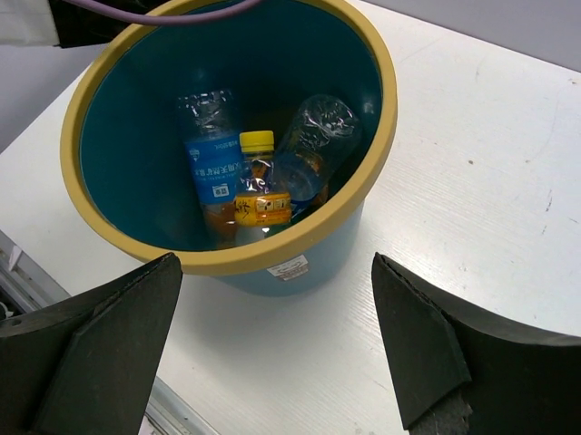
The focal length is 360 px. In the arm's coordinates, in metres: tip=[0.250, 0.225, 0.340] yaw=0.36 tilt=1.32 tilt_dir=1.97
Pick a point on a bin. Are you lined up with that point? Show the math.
Bin: at (127, 154)
Going straight down, the gripper lands at: (327, 342)
Offset right in the picture ~ -0.162 m
Offset up in the picture ~ 0.142 m
Picture right, in the arm's axes = (cos(yaw), sin(yaw)) = (cos(0.36), sin(0.36)) = (0.936, 0.352)
Picture up, in the arm's axes = (-sin(yaw), cos(yaw)) = (-0.352, 0.936)
Move = offset right * picture right + offset up * picture up = -0.162 * (0.936, 0.352) + 0.142 * (-0.352, 0.936) = (-0.202, 0.076) m
New position = tip + move = (0.250, 0.225) + (-0.202, 0.076) = (0.048, 0.301) m
Length of the move = sqrt((-0.202)**2 + 0.076**2) = 0.216 m
Lined up (within 0.02 m)? 0.216 >= 0.02, so no
